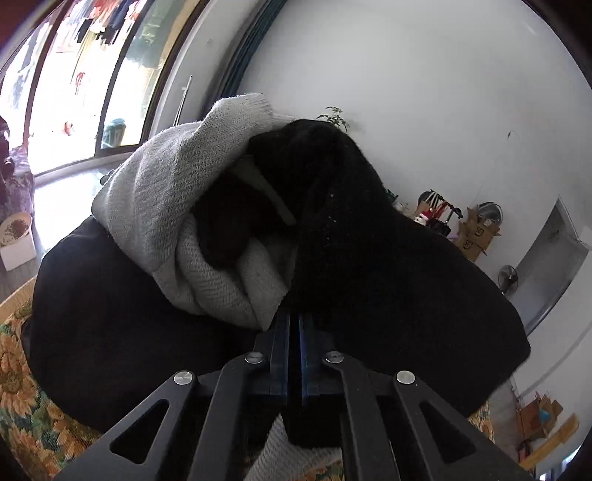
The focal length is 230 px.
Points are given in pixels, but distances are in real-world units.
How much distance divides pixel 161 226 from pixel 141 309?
0.240ft

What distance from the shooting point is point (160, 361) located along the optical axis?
12.1cm

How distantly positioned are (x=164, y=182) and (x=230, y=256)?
6.2 centimetres

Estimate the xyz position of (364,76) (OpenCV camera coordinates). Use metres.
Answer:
(0.741, -1.851, 1.745)

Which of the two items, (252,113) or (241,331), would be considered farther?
(241,331)

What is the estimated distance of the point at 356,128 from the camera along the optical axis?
2.031 m

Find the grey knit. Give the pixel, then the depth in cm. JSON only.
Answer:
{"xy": [155, 207], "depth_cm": 11.5}

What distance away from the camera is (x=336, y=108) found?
6.380 ft

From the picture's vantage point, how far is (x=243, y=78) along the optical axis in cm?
206.2

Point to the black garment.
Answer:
[370, 258]

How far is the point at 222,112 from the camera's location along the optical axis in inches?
4.38

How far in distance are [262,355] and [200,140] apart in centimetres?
11.4

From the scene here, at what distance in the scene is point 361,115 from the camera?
195.4cm

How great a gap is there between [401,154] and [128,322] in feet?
8.192

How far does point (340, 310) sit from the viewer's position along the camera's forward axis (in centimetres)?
12.6

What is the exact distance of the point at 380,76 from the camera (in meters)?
1.693

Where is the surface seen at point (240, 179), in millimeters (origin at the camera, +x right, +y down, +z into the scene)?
(-36, -51, 146)

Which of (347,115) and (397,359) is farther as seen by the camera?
(347,115)

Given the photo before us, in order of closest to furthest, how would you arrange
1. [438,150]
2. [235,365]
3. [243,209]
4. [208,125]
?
[235,365], [208,125], [243,209], [438,150]
